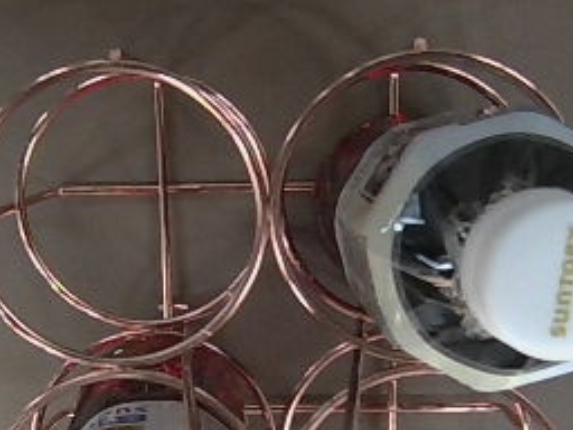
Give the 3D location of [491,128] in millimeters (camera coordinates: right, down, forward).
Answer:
(46, -19, 242)

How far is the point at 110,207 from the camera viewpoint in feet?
1.32

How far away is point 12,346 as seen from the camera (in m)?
0.41

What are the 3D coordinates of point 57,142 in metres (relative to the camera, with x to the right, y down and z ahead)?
(-0.088, -0.028, 0.401)

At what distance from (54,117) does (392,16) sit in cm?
13.2

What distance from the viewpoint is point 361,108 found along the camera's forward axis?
39.6 centimetres

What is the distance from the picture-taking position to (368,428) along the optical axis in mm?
413

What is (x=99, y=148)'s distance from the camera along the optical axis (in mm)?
401

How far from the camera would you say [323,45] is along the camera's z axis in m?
0.39

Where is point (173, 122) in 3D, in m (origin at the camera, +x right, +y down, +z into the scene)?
(-0.043, -0.035, 0.399)

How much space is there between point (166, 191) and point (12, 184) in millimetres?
61

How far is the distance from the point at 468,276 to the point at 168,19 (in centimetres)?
22.1

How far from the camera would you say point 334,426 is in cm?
41.4

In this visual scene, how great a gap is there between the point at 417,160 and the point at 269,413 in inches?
6.97

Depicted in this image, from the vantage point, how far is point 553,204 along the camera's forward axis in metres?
0.20

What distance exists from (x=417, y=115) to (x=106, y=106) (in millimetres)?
117

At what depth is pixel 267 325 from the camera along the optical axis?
0.41 metres
